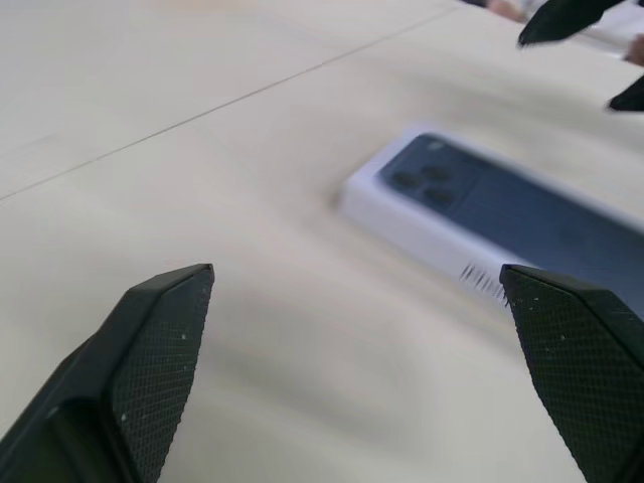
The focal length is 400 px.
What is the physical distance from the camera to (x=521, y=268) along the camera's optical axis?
94mm

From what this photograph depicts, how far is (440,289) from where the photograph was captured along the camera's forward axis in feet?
0.644

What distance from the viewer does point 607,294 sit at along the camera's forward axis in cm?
7.4

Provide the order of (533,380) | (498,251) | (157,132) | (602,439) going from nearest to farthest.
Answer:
(602,439) < (533,380) < (498,251) < (157,132)

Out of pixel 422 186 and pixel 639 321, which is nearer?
pixel 639 321

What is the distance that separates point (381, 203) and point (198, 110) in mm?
156

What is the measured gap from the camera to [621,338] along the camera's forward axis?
0.063 m

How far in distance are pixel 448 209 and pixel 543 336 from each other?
0.132m

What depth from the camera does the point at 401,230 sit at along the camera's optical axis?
8.18 inches

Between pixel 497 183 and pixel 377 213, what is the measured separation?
0.078m

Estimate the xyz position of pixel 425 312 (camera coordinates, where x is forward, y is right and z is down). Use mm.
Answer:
(186, 48, 32)

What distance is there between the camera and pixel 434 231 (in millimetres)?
198

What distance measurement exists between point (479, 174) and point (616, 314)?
17.9 cm

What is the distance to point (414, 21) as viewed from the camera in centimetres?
49.5

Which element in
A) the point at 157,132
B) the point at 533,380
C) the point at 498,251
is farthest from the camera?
the point at 157,132

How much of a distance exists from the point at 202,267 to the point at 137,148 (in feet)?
0.586

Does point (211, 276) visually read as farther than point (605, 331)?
Yes

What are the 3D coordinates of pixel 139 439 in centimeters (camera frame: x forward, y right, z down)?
(6.1, -2.8, 3.1)

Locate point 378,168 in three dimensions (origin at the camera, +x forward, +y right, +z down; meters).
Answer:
(0.226, 0.033, -0.043)

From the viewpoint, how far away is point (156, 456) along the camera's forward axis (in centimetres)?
6.7

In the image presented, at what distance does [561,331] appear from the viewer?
0.076m

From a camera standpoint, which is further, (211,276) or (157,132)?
(157,132)

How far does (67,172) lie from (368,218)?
0.557 feet
